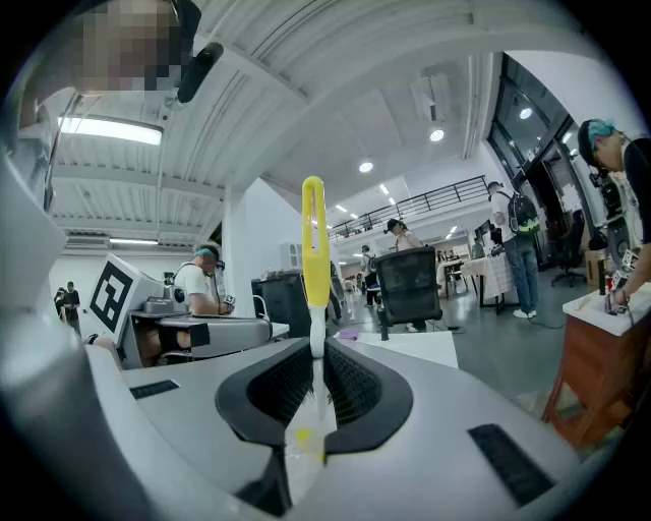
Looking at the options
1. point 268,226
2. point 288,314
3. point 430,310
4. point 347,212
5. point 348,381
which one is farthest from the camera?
point 347,212

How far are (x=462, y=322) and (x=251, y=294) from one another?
278.9cm

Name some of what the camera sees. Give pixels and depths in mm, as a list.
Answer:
- brush (315, 254): 100 mm

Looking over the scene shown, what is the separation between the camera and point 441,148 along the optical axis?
4187mm

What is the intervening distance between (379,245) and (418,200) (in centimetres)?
239.5

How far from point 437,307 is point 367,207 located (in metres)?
6.53

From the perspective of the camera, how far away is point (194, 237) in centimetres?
330.9

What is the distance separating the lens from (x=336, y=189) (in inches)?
260.72

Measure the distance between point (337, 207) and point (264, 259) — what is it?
5.44m

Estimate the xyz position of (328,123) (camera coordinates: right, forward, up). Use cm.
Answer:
(9.2, 364.9, 410.5)

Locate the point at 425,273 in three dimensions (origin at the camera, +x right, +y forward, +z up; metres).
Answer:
(0.802, 1.100, -0.086)

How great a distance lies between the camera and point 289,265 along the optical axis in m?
3.37

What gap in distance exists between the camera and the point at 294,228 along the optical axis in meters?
4.02

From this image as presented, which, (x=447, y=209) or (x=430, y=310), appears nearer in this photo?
(x=430, y=310)

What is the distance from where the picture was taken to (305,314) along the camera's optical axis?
1.90 metres

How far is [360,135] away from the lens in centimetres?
415.1

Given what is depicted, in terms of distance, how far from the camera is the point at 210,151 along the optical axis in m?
1.40
